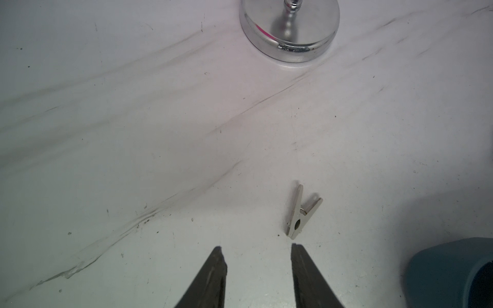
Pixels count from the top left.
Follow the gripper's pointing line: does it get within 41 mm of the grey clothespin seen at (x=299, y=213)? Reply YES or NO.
NO.
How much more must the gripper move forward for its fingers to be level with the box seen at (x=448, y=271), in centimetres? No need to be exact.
3 cm.
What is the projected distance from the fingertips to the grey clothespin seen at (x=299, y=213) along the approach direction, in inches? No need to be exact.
3 in.
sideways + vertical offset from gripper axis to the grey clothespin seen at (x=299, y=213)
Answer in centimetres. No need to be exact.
Right by 5 cm, down by 6 cm.
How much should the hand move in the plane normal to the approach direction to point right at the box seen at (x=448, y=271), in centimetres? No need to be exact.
Right by 18 cm, down by 8 cm.
